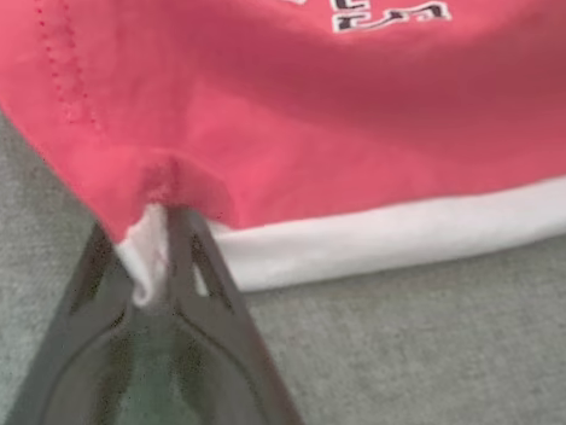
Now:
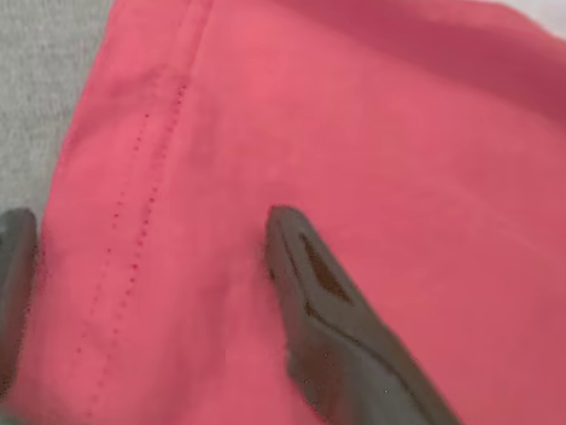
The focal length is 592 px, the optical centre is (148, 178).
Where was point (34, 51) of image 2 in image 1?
out of view
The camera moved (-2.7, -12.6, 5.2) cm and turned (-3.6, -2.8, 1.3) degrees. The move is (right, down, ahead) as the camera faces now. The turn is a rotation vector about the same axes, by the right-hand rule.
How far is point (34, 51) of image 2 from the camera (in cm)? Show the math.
Match in image 1: out of view, so can't triangulate
Depth: about 13.8 cm
